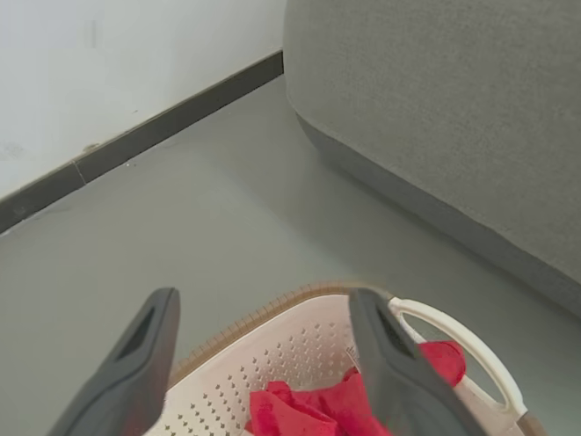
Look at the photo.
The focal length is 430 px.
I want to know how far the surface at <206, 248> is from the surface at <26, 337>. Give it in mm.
approximately 264 mm
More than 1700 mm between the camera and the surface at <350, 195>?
no
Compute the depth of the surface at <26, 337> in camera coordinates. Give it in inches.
approximately 20.6 in
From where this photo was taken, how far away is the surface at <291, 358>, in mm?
approximately 400 mm
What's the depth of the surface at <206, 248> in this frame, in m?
approximately 0.615 m
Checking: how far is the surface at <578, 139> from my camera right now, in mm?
approximately 340 mm
